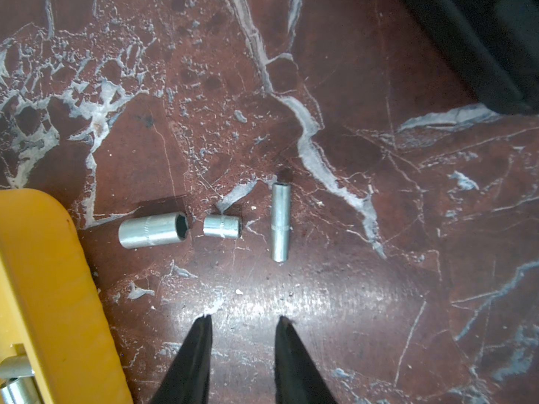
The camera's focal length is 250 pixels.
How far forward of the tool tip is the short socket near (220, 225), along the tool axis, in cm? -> approximately 8 cm
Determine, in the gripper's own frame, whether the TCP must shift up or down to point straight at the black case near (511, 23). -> up
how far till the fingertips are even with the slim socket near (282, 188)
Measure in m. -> approximately 0.08 m
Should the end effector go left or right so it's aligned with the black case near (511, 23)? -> right
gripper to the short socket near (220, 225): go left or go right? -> left
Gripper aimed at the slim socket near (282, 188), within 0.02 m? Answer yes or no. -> no
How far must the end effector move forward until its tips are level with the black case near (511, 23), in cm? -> approximately 4 cm
